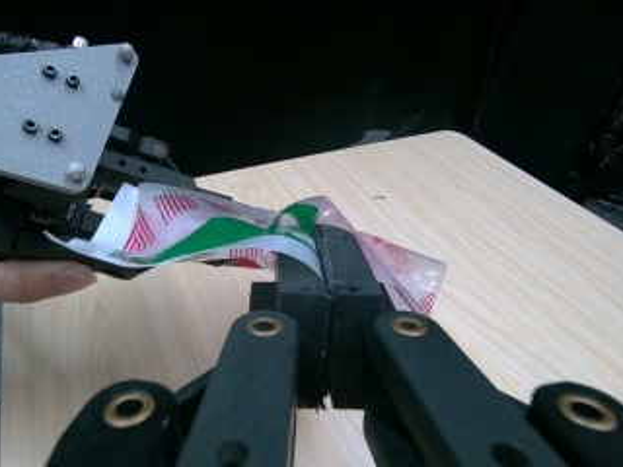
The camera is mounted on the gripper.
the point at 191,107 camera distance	119.6 centimeters
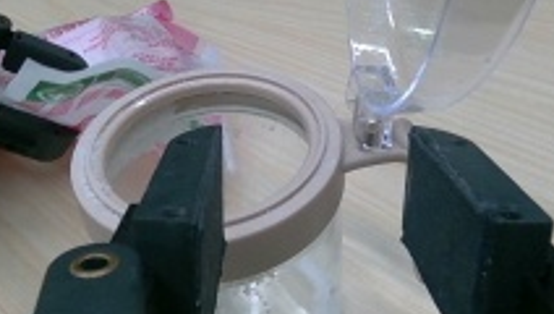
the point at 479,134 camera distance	30.4 centimeters
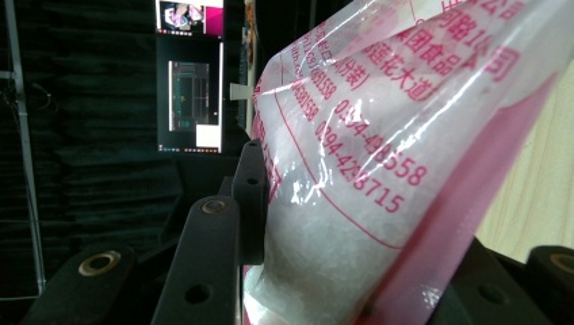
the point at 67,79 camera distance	203.2 centimeters
